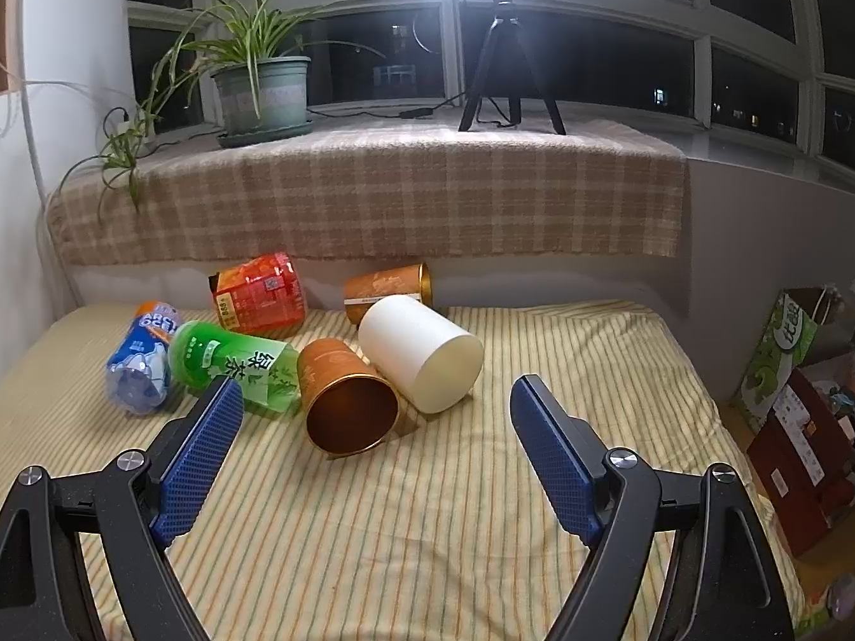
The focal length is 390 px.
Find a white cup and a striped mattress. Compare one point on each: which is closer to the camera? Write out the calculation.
White cup: at (424, 354), depth ≈ 27.8 cm
Striped mattress: at (424, 549), depth ≈ 19.8 cm
Compare the depths: 19.8 < 27.8
Closer: striped mattress
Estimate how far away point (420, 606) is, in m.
0.162
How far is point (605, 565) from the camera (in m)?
0.042
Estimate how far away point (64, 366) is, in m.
0.372
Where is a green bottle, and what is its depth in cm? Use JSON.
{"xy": [205, 351], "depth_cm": 31.1}
